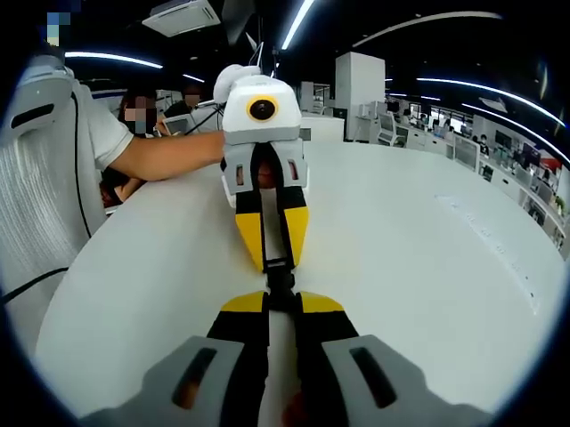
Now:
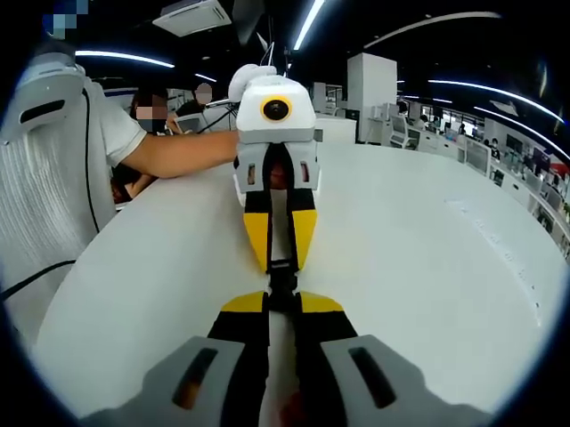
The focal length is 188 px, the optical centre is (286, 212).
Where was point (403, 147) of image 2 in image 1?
[391, 144]
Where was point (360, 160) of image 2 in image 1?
[349, 158]
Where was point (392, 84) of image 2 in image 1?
[380, 83]
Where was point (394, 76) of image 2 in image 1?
[383, 74]
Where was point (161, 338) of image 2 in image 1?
[157, 344]
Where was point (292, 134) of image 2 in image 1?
[278, 133]
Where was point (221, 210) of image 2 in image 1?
[211, 211]
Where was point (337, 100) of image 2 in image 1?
[325, 98]
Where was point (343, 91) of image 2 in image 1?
[330, 90]
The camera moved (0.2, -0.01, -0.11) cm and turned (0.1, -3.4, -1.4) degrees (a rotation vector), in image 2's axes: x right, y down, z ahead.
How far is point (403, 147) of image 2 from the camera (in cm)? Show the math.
Same point in image 1: (391, 144)
Lens distortion: too large to triangulate
Depth ≈ 263.6 cm
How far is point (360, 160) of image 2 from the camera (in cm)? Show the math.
Same point in image 1: (349, 158)
Lens distortion: too large to triangulate
Depth ≈ 44.5 cm
